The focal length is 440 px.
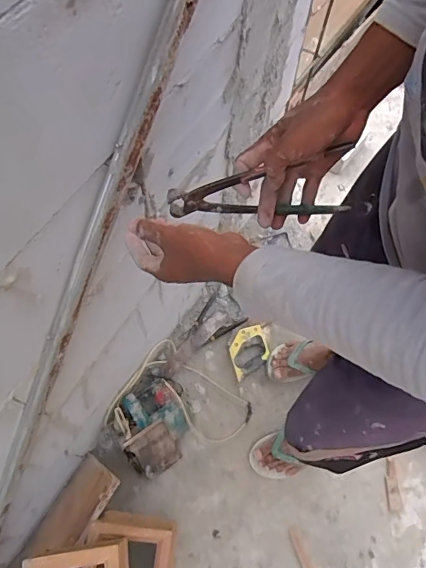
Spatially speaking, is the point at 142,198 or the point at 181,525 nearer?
the point at 142,198

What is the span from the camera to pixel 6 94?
1.153 feet

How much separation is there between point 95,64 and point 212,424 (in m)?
0.95

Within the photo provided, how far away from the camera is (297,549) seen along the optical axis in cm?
108.0

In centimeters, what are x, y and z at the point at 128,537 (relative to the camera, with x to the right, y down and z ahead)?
(-15.0, 45.2, 78.9)

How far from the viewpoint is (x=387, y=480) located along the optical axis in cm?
117.2

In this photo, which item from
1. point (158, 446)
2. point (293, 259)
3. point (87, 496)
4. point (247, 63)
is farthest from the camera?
point (158, 446)

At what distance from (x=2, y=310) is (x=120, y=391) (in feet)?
2.10

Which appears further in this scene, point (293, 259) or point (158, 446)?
point (158, 446)

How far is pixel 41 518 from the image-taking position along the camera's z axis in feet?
3.32

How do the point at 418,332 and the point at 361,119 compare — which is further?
the point at 361,119

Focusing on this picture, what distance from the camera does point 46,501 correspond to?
1007mm

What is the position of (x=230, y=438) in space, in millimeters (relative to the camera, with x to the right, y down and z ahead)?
(46, 409, 1172)

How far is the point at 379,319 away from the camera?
1.125 feet

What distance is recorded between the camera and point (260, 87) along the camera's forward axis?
848 mm

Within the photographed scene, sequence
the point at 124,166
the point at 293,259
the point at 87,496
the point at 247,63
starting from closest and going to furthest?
the point at 293,259
the point at 124,166
the point at 247,63
the point at 87,496

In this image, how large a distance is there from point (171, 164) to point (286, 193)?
224 millimetres

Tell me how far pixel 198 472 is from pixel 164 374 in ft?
0.89

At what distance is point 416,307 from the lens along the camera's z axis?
0.33 metres

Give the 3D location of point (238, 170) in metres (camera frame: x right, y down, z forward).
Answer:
(0.029, -0.130, 0.505)

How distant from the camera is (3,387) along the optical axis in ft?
1.88

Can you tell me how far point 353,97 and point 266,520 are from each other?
103.4cm

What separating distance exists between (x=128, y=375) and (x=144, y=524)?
35.0cm
